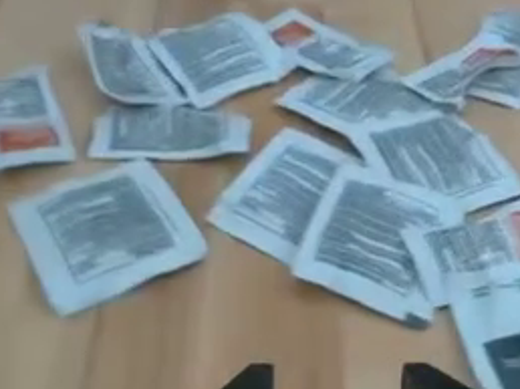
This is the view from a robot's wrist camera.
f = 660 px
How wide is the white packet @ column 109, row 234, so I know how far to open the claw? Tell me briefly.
About 0.05m across.
